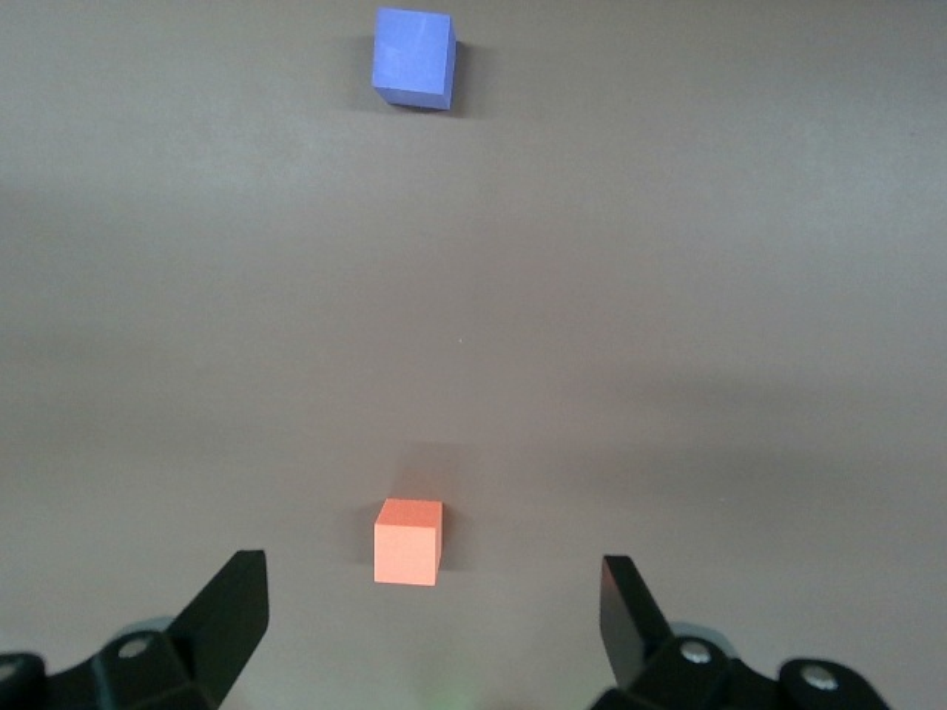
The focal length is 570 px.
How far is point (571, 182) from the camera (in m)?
0.54
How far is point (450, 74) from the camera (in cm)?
49.6
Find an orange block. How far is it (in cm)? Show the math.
Position in the image: (409, 525)
Edge pixels: (408, 500), (408, 583)
Size in the image = 583 - 500 = 83 px
True size ≈ 8.2 cm
Distance from the camera = focal length · true size / size in the image = 570 · 8.2 / 83 = 56.3 cm
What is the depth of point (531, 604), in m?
0.63
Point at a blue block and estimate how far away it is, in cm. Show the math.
Position in the image: (416, 43)
Edge pixels: (375, 55), (453, 61)
Size in the image = √((453 - 375)² + (61 - 55)²) = 78 px
True size ≈ 6.4 cm
Distance from the camera = focal length · true size / size in the image = 570 · 6.4 / 78 = 46.8 cm
